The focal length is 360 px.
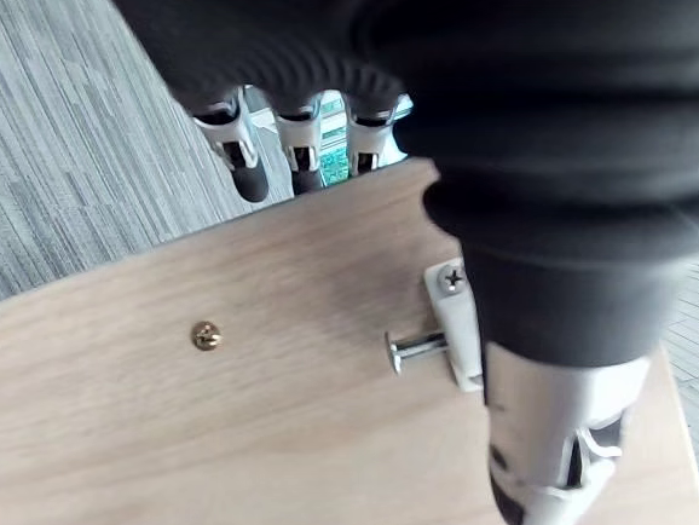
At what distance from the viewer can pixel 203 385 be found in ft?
0.381

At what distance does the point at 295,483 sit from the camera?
0.374ft

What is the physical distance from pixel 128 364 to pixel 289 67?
4.20 inches

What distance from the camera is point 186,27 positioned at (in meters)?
0.062

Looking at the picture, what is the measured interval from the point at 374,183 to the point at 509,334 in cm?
6.2

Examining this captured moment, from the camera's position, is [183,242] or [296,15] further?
[183,242]

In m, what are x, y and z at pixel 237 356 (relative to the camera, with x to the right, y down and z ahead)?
(-0.035, 0.029, 0.114)

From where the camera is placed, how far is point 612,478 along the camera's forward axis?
0.104m

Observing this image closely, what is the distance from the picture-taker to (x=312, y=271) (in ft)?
0.365

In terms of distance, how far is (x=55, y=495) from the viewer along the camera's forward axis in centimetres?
13.1

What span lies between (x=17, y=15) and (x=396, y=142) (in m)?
1.196

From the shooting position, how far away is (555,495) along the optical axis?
2.50 inches

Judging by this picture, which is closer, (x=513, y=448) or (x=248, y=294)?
(x=513, y=448)

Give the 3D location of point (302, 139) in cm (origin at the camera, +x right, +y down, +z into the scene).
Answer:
(-1.8, -4.8, 14.5)

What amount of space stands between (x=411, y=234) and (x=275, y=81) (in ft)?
0.174

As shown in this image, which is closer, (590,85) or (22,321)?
(590,85)

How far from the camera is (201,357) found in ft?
0.381
